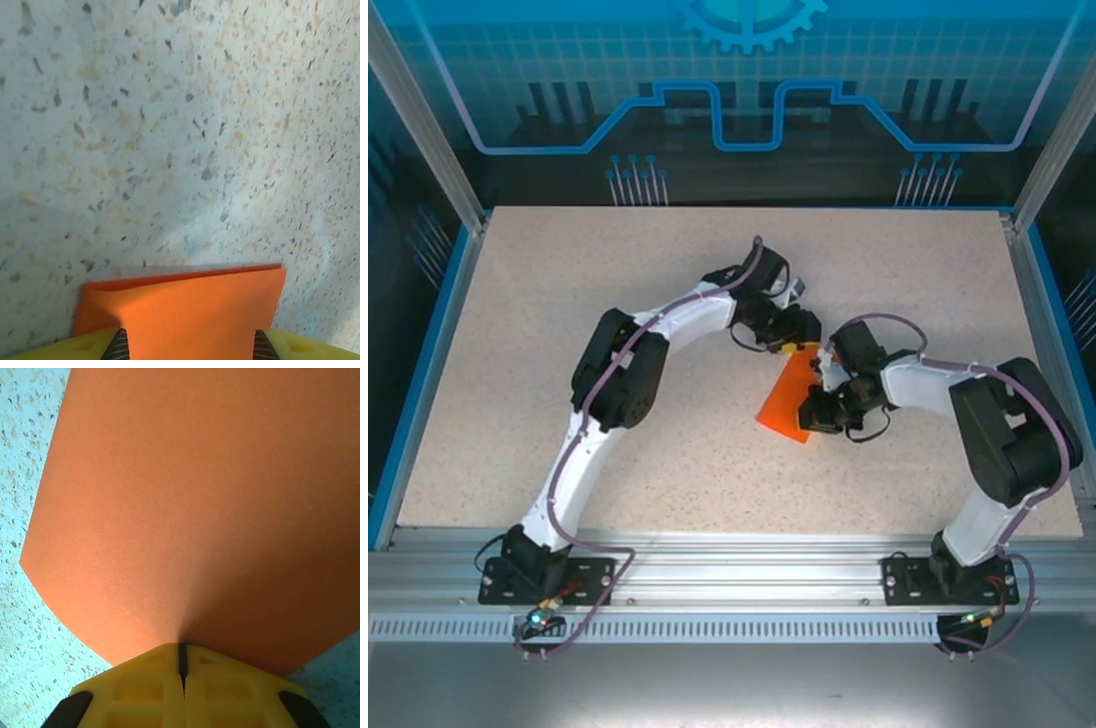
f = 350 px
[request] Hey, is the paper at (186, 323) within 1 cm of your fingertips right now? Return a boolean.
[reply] false
